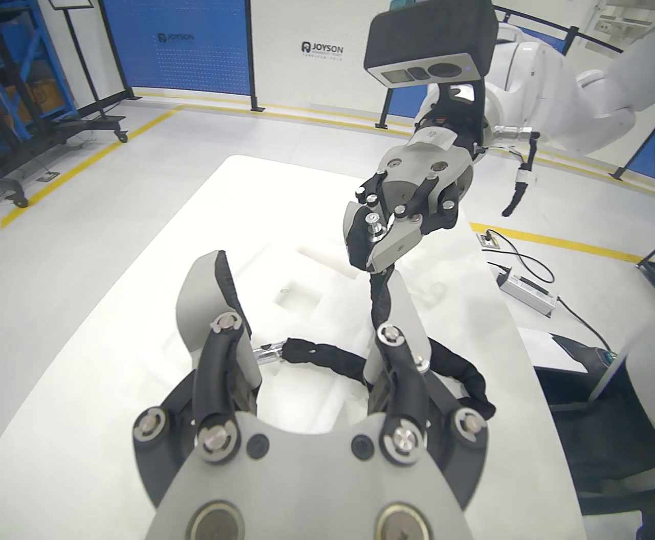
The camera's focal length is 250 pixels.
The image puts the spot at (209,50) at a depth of 2.39 metres.
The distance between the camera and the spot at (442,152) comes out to 0.19 metres.
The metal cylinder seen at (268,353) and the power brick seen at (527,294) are 1.47 metres apart.
